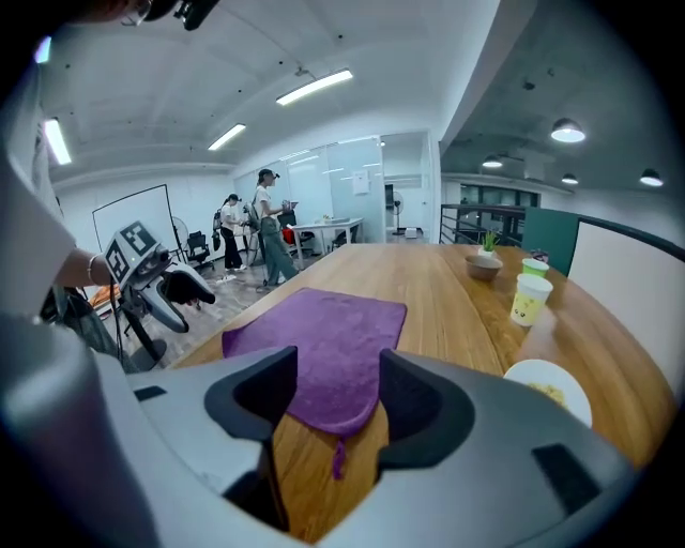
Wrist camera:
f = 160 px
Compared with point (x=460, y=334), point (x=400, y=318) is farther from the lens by 0.07 meters.
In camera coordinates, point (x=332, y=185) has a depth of 3.22 meters.
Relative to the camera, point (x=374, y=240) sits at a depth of 3.35 meters.
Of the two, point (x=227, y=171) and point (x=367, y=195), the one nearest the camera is point (x=367, y=195).
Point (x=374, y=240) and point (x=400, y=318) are 3.19 meters apart.
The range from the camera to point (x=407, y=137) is 2.57 meters.
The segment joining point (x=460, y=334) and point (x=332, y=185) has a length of 3.59 meters.
